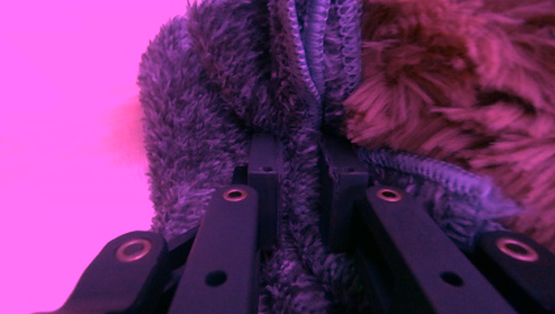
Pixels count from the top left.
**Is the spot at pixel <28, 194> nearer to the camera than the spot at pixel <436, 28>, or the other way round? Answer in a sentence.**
It's the spot at pixel <436, 28>.

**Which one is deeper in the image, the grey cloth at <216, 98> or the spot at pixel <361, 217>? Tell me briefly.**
Probably the grey cloth at <216, 98>.

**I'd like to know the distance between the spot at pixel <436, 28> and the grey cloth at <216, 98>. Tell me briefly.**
Around 3.0 in, point to point.

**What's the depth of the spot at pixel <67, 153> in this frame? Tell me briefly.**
Around 4.6 in.

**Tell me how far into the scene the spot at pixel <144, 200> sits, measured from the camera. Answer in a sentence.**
The depth is 4.3 in.

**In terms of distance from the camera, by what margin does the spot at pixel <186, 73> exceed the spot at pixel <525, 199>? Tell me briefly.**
1.5 in farther.

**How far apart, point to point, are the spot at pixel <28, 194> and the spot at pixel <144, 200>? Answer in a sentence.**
It comes to 1.7 in.

